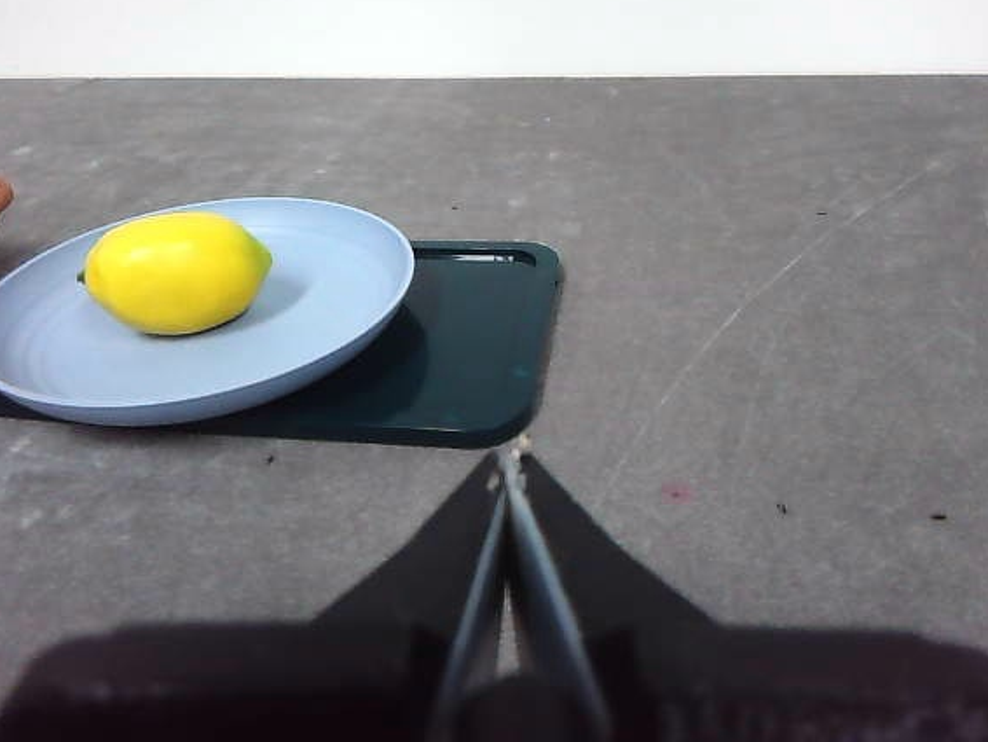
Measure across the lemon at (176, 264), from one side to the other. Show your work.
Real size ≈ 5.5 cm
Opposite edges: (176, 213), (176, 334)
Size in the image = 334 − 213 = 121 px
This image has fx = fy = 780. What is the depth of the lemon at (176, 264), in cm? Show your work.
Depth = focal length × real size ÷ size in the image = 780 × 5.5 ÷ 121 = 35.5 cm
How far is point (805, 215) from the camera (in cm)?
47.9
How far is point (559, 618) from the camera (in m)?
0.084
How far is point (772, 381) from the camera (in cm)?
34.5
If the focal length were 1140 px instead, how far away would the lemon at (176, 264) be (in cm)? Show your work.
Depth = focal length × real size ÷ size in the image = 1140 × 5.5 ÷ 121 = 51.8 cm
